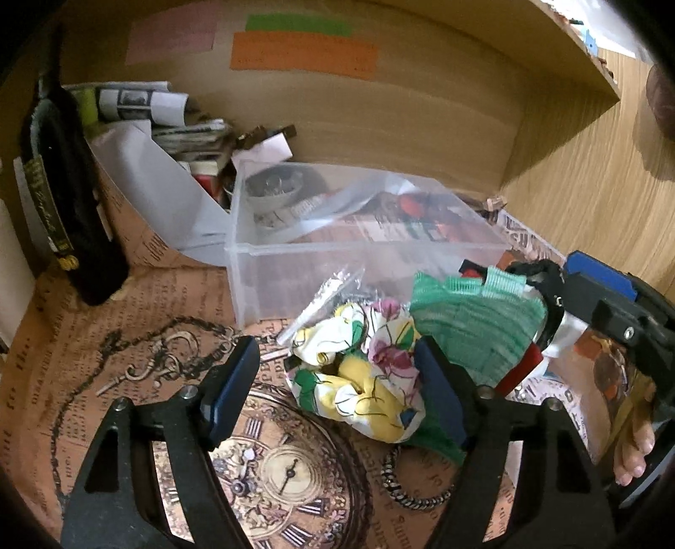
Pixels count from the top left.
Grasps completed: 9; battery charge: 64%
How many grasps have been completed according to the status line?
According to the status line, 9 grasps have been completed.

Need the farther of pixel (470, 185) and pixel (265, 431) from the camera. Reply in plain English.
That would be pixel (470, 185).

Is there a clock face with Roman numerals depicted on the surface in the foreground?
Yes, a clock face with Roman numerals is depicted on the surface.

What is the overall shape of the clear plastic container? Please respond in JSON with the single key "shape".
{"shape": "rectangular box"}

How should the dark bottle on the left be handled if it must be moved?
It should be grasped firmly around its body and kept upright, as it may be made of breakable glass.

Along the viewing direction, how far away is the floral cloth at (363, 372) in inches? Reply in plain English.
The depth is 4.9 inches.

